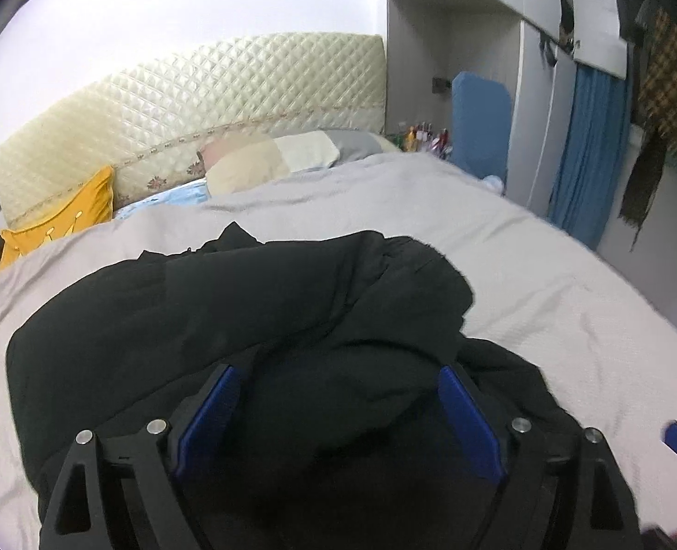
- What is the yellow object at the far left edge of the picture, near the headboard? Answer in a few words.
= A yellow pillow or cushion
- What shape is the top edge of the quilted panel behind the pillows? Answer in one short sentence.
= Its top edge is a gentle curve that slopes down towards the left.
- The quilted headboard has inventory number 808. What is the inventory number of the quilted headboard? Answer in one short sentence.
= The quilted headboard's inventory number is 808.
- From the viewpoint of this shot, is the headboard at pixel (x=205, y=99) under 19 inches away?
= no
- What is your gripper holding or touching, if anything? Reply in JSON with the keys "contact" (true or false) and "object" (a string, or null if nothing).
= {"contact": true, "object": "black garment"}
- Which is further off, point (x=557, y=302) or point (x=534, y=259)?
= point (x=534, y=259)
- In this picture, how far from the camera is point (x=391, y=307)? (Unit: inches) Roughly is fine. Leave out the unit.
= 6
